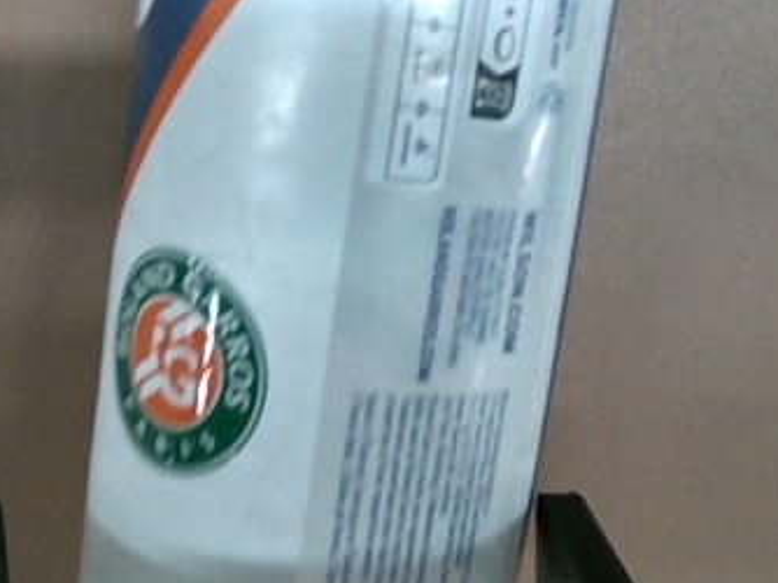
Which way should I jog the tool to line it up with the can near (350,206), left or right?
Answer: right
